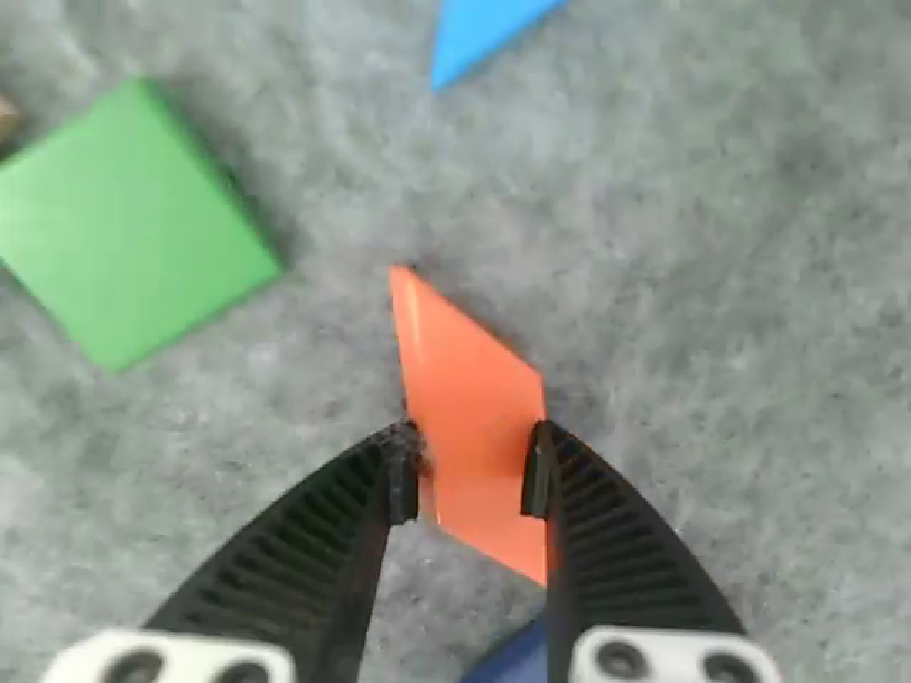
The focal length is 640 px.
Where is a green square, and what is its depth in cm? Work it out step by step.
Pixel: (128, 262)
Edge pixels: (29, 290), (221, 165)
Size in the image = sqrt((221 - 29)**2 + (290 - 165)**2) = 229 px
Real size ~ 3.7 cm
Depth = focal length * real size / size in the image = 640 * 3.7 / 229 = 10.3 cm
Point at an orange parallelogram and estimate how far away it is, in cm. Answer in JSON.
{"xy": [470, 393], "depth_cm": 12.1}
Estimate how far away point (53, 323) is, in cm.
11.5
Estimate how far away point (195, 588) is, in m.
0.083
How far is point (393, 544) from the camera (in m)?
0.135
